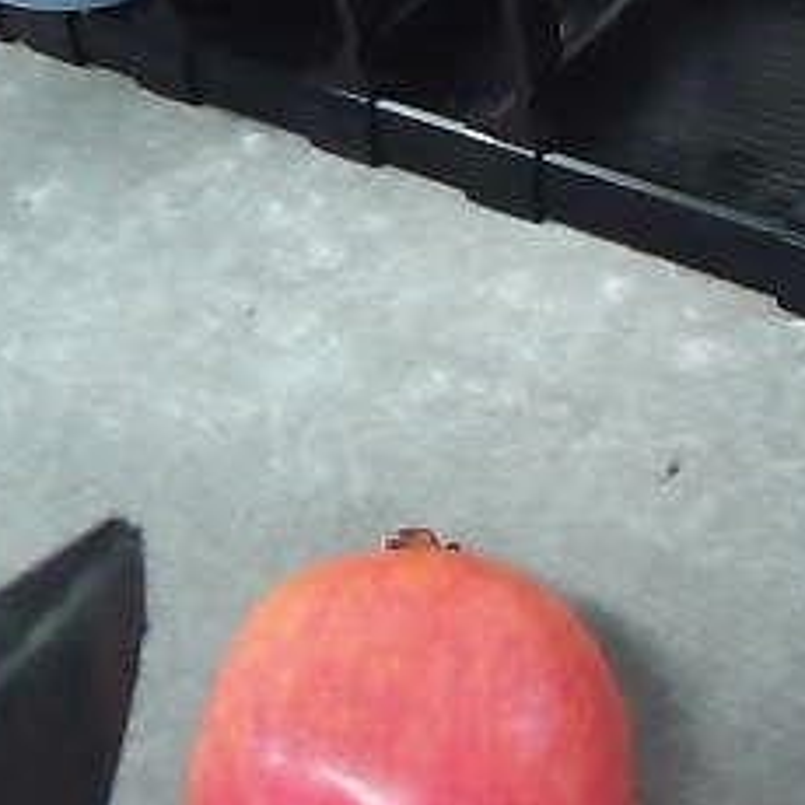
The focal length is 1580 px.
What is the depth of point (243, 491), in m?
0.372
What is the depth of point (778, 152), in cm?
40.9
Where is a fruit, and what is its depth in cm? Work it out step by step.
Position in the image: (414, 768)
Edges: (190, 782), (631, 782)
Size in the image = 631 - 190 = 441 px
True size: about 7.3 cm
Distance from the camera = focal length * true size / size in the image = 1580 * 7.3 / 441 = 26.2 cm
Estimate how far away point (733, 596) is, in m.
0.332
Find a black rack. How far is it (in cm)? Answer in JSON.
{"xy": [670, 78], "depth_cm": 43.5}
